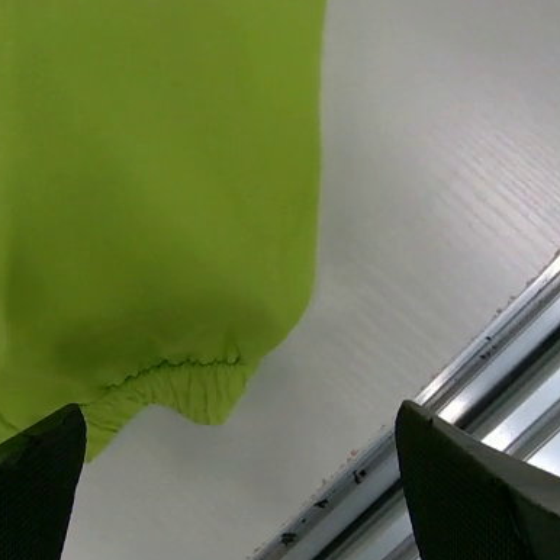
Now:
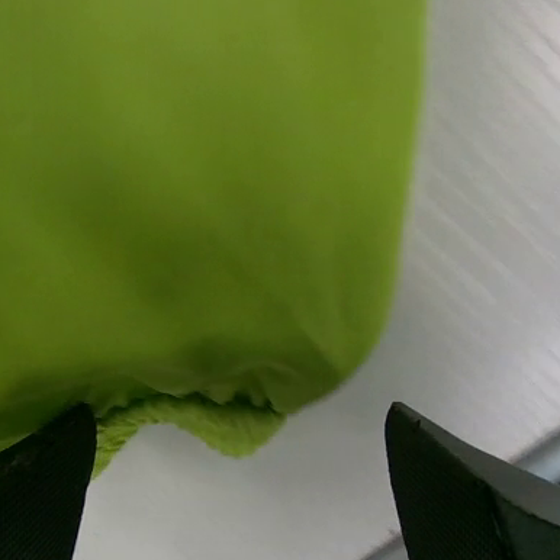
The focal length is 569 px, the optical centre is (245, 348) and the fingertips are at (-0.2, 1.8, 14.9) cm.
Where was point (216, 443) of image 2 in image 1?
[196, 413]
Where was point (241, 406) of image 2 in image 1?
[220, 366]
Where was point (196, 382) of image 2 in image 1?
[189, 346]
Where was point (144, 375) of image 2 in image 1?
[158, 337]
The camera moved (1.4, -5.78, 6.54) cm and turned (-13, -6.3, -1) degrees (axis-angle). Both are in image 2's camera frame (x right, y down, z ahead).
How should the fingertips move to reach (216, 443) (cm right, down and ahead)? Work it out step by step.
In image 1: (196, 413)
Lens distortion: small
Without the rotation = (196, 413) rotated by (13, 6.3, 1) degrees = (259, 283)
Disparity in y = 283 - 443 = -160 px
Pixels from centre = 283 - 348 = -65 px
Depth = (focal length * move down - pixels from centre * move ahead) / disparity = (569 * (-5.78) - (-65) * 6.54) / (-160) = (-3288.82 - (-425.1)) / (-160) = -2863.72 / (-160) = 17.9 cm
Right of the camera = (x - centre x) * depth / focal length = (216 - 245) * 17.9 / 569 = -0.9 cm
Down from the camera = (y - centre y) * depth / focal length = (443 - 348) * 17.9 / 569 = 3.0 cm
From the fingertips = (right, down, depth) - fingertips = (-0.9, 3.0, 17.9) - (-0.2, 1.8, 14.9) = (-0.7, 1.2, 3.0) cm
Between the fingers? no
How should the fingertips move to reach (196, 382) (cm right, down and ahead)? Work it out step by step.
In image 1: (189, 346)
Lens distortion: small
Without the rotation = (189, 346) rotated by (13, 6.3, 1) degrees = (253, 214)
Disparity in y = 214 - 382 = -168 px
Pixels from centre = 214 - 348 = -134 px
Depth = (focal length * move down - pixels from centre * move ahead) / disparity = (569 * (-5.78) - (-134) * 6.54) / (-168) = (-3288.82 - (-876.36)) / (-168) = -2412.46 / (-168) = 14.4 cm
Right of the camera = (x - centre x) * depth / focal length = (196 - 245) * 14.4 / 569 = -1.2 cm
Down from the camera = (y - centre y) * depth / focal length = (382 - 348) * 14.4 / 569 = 0.9 cm
From the fingertips = (right, down, depth) - fingertips = (-1.2, 0.9, 14.4) - (-0.2, 1.8, 14.9) = (-1.0, -0.9, -0.5) cm
Between the fingers? maybe
